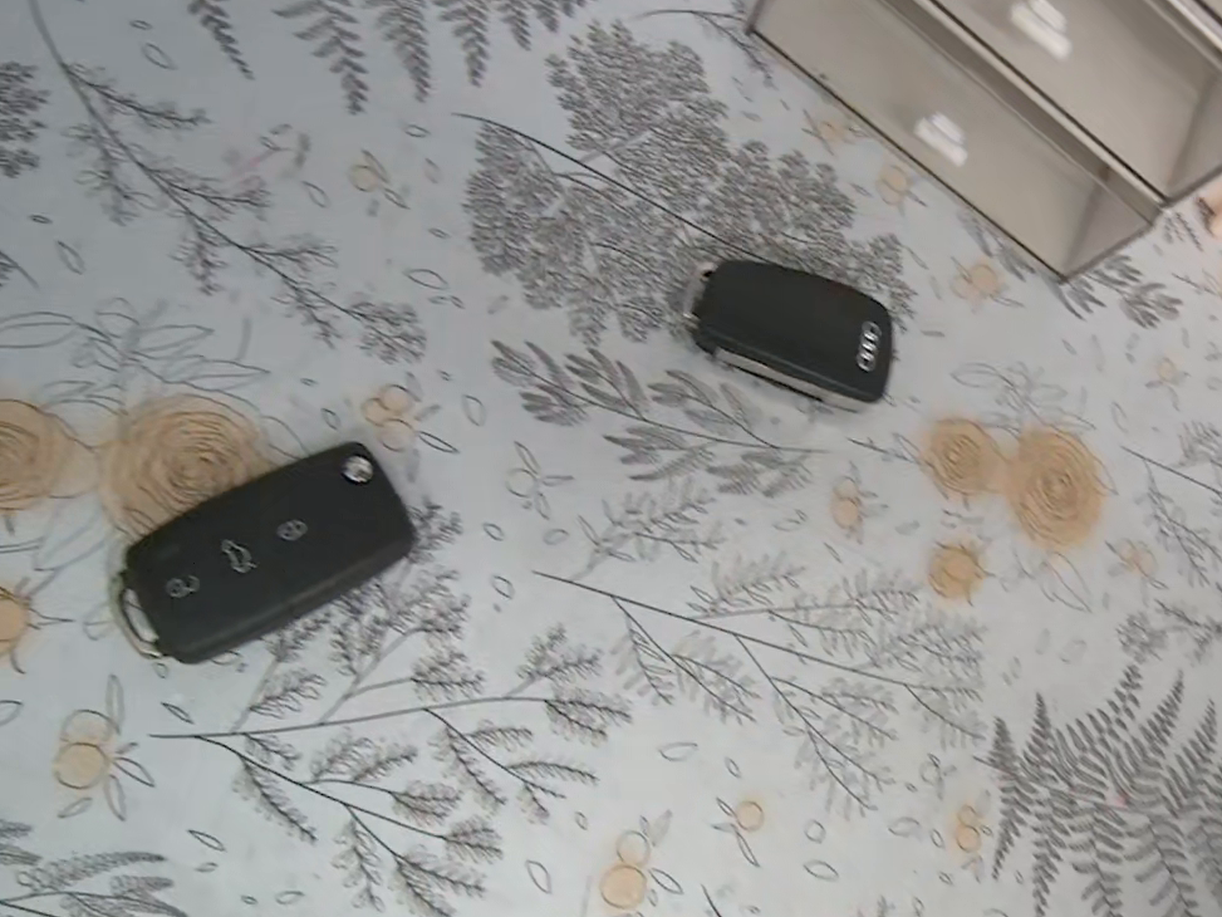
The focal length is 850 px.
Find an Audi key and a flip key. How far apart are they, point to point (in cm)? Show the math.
Audi key: at (796, 332), depth ≈ 26.8 cm
Flip key: at (265, 552), depth ≈ 21.1 cm
Gap across the image ≈ 15.2 cm
Depth gap = 26.8 − 21.1 = 5.7 cm
Total distance = √(gap across the image² + depth gap²) = √(15.2² + 5.7²) = 16.2 cm
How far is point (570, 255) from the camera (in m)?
0.267
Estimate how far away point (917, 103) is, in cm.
29.3
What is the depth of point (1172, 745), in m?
0.318
